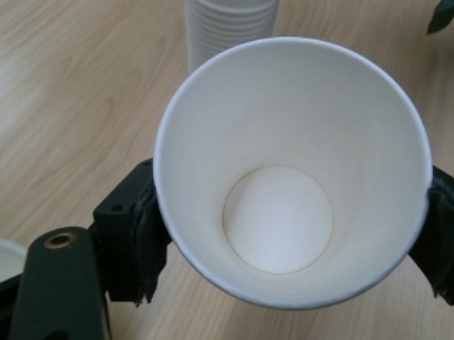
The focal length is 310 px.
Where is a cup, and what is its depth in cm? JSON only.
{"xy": [292, 157], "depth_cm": 14.2}
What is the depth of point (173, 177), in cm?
8.6
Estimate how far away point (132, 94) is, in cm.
28.4
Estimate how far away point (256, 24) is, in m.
0.224
